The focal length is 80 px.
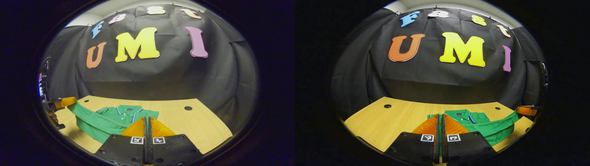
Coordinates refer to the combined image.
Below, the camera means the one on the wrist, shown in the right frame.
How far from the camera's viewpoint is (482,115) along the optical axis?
0.363 m

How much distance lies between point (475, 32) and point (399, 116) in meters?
0.870

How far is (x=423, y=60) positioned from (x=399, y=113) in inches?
16.00

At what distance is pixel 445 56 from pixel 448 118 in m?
0.452

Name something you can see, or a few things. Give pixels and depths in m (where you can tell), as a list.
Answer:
- green shirt (479, 125)
- wooden table (387, 124): 0.208 m

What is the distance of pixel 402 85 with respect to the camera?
48.2 centimetres

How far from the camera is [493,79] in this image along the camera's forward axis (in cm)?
48.8

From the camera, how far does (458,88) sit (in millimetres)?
501

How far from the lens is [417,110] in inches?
15.60

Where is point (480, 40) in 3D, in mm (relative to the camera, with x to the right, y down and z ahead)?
(318, -412, 440)

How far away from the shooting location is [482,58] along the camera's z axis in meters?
0.462

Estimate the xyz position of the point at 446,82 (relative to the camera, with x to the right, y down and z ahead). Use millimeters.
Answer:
(30, -21, 488)

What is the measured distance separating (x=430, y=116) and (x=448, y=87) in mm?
243

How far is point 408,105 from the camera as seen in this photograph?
43.3 centimetres

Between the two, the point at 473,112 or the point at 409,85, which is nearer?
the point at 473,112

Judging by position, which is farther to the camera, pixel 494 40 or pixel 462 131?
pixel 494 40

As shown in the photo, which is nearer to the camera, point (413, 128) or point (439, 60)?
point (413, 128)

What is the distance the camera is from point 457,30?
0.435m
